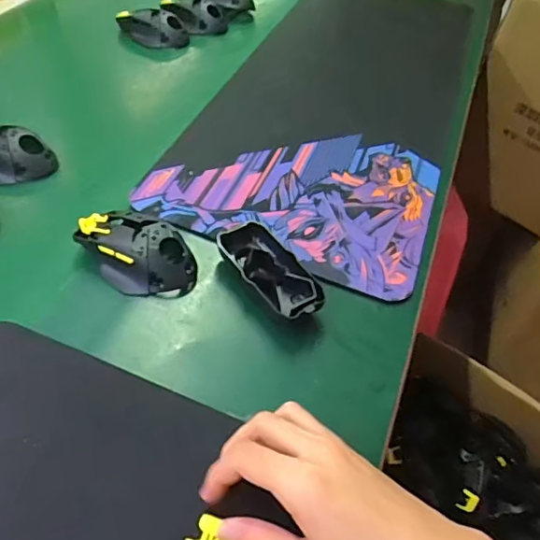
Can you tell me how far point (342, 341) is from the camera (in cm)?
45.7

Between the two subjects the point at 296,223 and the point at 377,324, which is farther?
the point at 296,223

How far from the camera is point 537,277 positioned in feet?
3.550

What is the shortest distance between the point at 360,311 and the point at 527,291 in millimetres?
791

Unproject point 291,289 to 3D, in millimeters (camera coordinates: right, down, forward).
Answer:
(19, 17, 473)

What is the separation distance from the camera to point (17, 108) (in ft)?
2.432

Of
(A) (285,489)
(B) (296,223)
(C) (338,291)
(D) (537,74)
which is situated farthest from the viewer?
(D) (537,74)

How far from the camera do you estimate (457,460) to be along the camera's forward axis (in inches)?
32.38

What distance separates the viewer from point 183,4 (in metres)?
0.816

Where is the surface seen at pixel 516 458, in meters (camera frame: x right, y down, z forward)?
(0.409, 0.313, 0.871)

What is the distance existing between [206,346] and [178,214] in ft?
0.481

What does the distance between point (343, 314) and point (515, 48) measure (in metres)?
1.024

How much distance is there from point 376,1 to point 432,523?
892mm

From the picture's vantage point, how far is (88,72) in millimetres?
834

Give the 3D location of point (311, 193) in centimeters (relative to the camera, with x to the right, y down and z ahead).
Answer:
(4.6, -8.4, 57.5)

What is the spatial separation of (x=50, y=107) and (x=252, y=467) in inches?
25.49

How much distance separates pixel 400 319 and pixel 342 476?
213 mm

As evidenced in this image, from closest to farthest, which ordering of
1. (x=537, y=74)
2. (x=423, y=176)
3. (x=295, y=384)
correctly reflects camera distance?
(x=295, y=384) < (x=423, y=176) < (x=537, y=74)

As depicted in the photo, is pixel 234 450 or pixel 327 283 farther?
pixel 327 283

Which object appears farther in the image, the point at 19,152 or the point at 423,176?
the point at 423,176

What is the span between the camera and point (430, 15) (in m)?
0.878

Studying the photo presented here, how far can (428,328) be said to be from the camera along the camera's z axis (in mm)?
1135

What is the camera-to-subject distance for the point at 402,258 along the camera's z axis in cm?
52.7
